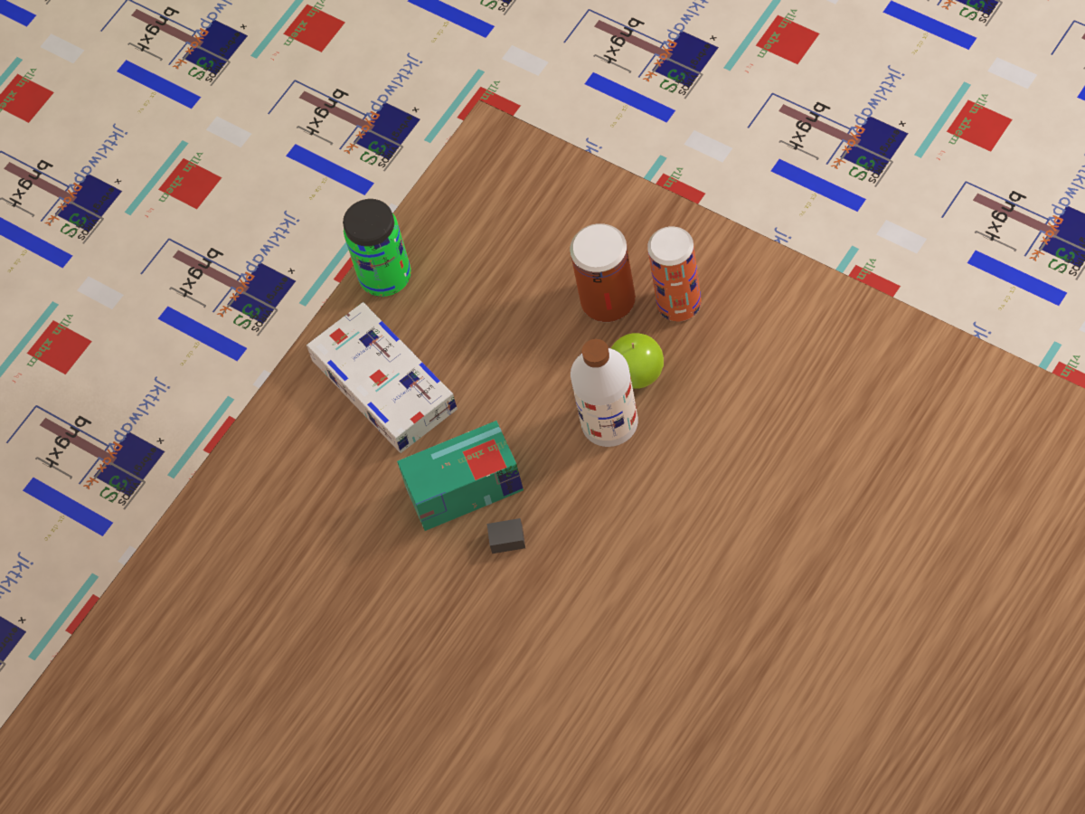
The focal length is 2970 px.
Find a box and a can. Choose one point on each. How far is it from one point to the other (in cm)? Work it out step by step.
Box: at (460, 475), depth ~ 337.9 cm
Can: at (674, 273), depth ~ 342.3 cm
Offset in the image plane ~ 33.7 cm
Depth offset = 342.3 - 337.9 = 4.4 cm
Total distance = sqrt(offset in the image plane**2 + depth offset**2) = sqrt(33.7**2 + 4.4**2) = 34.0 cm
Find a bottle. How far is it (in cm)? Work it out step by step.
Pixel: (604, 394)
Edges: (575, 398), (631, 387)
Apparent size = sqrt((631 - 575)**2 + (398 - 387)**2) = 57 px
Physical size ~ 6.4 cm
Depth = focal length * physical size / apparent size = 2970 * 6.4 / 57 = 333.5 cm
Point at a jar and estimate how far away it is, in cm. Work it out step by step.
Pixel: (376, 247)
Edges: (351, 255), (402, 239)
Apparent size = sqrt((402 - 351)**2 + (255 - 239)**2) = 53 px
Physical size ~ 6.3 cm
Depth = focal length * physical size / apparent size = 2970 * 6.3 / 53 = 353.0 cm
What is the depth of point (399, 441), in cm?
345.6
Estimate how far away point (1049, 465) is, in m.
3.371
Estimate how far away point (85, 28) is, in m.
4.638
